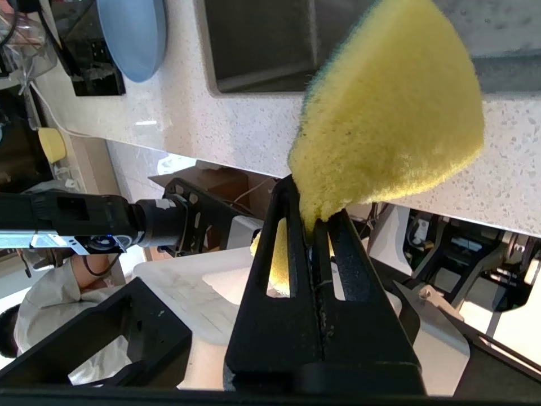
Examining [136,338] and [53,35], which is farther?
[53,35]

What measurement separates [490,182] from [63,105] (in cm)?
114.8

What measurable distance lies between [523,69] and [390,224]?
0.864m

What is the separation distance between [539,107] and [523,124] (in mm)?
14

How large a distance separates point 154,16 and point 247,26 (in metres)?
0.137

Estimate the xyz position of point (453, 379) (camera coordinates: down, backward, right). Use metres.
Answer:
(0.177, -0.362, 0.183)

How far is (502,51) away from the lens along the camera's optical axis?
402mm

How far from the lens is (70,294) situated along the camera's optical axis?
49.00 inches

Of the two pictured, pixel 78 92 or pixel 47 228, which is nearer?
pixel 47 228

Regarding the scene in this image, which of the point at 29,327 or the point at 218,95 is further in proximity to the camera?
the point at 29,327

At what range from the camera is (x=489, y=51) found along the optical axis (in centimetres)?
41.3

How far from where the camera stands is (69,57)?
907mm

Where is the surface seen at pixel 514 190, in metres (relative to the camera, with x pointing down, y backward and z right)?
(-0.009, -0.268, 0.180)

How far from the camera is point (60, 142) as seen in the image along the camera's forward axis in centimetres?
122.4

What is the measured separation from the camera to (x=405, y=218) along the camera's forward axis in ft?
3.678

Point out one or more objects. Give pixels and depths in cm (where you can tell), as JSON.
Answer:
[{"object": "blue-grey plate", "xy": [132, 32], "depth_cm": 60.1}, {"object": "yellow sponge", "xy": [392, 106]}]

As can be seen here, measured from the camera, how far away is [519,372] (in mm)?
325

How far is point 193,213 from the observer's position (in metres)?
0.665
